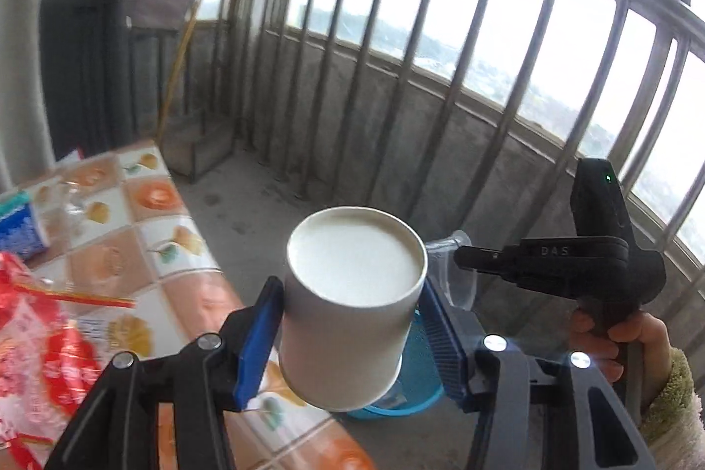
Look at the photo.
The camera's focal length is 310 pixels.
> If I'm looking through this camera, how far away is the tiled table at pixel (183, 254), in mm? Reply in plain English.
Relative to the camera, the tiled table at pixel (183, 254) sits at a depth of 295 mm.
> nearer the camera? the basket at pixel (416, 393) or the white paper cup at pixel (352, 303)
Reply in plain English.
Measured from the camera, the closer of the basket at pixel (416, 393) and the white paper cup at pixel (352, 303) is the white paper cup.
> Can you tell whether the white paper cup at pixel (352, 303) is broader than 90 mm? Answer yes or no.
no
